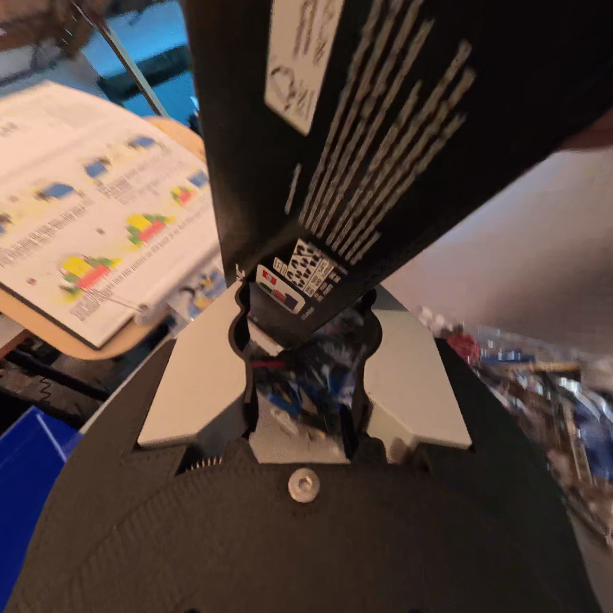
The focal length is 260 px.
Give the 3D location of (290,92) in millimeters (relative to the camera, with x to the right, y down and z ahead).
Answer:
(-4, -48, 57)

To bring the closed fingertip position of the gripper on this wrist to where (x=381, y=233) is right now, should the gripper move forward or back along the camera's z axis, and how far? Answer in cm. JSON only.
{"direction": "back", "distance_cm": 8.0}

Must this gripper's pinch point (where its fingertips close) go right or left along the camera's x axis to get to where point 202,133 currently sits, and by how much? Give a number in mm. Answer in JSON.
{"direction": "left", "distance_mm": 32}

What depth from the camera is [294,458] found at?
286 millimetres

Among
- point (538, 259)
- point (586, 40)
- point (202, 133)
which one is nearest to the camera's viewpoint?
point (586, 40)

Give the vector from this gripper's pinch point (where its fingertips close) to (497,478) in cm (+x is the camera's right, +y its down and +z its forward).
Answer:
(4.0, 5.1, -9.8)

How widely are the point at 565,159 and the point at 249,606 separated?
0.672 meters

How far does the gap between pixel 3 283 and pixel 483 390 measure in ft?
1.365

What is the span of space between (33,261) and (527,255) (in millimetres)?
597

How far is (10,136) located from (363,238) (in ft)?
1.751

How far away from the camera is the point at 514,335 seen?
282 millimetres

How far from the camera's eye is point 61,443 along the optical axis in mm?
314

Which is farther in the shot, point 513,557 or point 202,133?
point 202,133

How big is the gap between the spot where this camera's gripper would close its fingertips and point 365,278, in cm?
6.7

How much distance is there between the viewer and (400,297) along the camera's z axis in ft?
1.249

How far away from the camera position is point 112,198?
1.086 ft

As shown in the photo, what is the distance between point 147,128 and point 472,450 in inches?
20.62

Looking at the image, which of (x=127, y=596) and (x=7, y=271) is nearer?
(x=127, y=596)

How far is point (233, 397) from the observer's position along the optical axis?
0.229ft

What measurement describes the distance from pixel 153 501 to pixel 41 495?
572 millimetres

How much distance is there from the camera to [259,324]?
16.3 centimetres

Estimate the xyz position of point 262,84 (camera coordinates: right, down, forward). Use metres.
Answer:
(-0.010, -0.051, 0.059)

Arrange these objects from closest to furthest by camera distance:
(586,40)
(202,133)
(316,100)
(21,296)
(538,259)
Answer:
(586,40), (316,100), (202,133), (21,296), (538,259)

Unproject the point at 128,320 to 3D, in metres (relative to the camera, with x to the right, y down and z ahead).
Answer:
(-0.200, 0.016, 0.289)

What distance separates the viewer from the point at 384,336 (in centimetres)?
9.1

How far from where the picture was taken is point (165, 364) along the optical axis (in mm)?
80

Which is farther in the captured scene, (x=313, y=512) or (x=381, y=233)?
(x=381, y=233)
